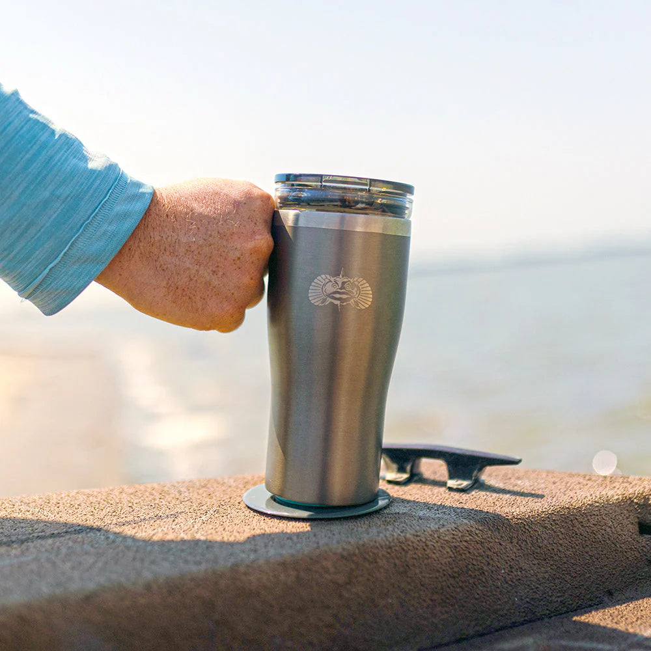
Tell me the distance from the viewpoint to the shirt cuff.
The camera is 64.1 cm from the shirt cuff.
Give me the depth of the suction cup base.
Estimated at 69.1 cm.
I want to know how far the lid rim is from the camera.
Depth: 67.0 cm.
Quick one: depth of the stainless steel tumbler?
Estimated at 67.8 cm.
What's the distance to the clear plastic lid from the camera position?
The depth is 67.2 cm.
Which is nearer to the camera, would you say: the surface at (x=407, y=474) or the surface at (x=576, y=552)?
the surface at (x=576, y=552)
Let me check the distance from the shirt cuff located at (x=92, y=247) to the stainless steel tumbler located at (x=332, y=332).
15.6 cm
